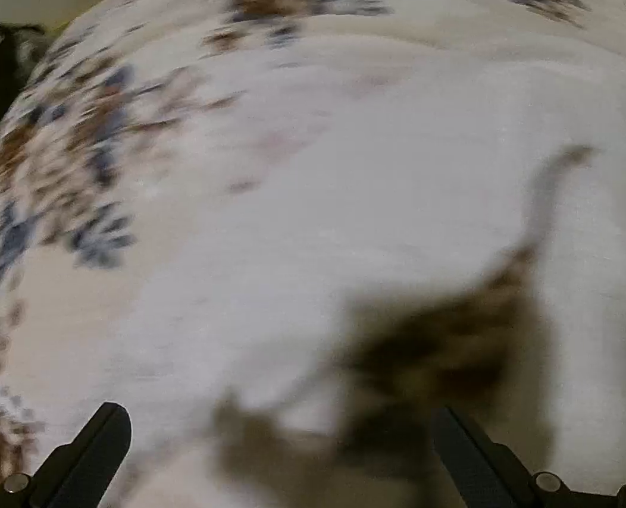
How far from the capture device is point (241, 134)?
0.904 ft

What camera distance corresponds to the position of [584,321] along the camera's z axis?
16.4cm

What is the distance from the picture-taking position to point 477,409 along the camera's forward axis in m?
0.16

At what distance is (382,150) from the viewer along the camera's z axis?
0.775 ft

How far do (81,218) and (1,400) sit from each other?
179 mm

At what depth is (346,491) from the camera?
0.509ft

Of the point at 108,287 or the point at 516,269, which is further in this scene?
the point at 108,287

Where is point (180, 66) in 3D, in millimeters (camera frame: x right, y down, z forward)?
(-139, -211, 347)

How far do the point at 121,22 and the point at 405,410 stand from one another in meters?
0.70

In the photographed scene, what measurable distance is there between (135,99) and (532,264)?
0.39 m

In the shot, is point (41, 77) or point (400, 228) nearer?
point (400, 228)

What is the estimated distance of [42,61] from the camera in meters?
0.57

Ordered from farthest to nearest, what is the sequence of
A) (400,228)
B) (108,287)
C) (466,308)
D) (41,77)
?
(41,77) → (108,287) → (400,228) → (466,308)

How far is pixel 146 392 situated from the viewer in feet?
0.62

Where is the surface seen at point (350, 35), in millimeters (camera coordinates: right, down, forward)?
(41, -218, 315)

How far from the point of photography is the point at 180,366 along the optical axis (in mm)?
194

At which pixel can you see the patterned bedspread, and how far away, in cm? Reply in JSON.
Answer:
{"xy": [70, 180], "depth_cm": 30.4}

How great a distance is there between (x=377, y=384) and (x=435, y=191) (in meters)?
0.12
